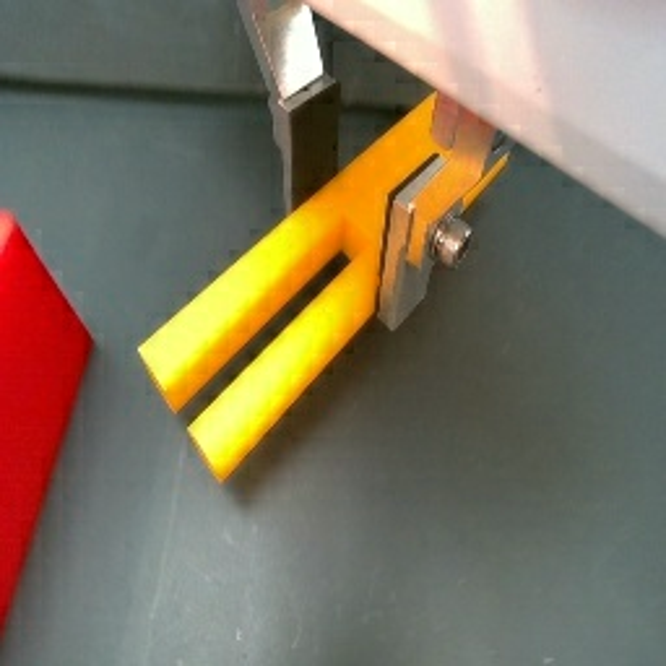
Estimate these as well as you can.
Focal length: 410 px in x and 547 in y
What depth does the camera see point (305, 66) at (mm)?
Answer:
Approx. 137 mm
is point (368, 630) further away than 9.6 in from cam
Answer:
No
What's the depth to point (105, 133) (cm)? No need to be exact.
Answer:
Approx. 21 cm
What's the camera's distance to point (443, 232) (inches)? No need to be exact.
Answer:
Approx. 5 in
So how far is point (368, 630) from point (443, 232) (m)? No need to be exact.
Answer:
Approx. 0.09 m
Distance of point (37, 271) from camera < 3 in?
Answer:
No
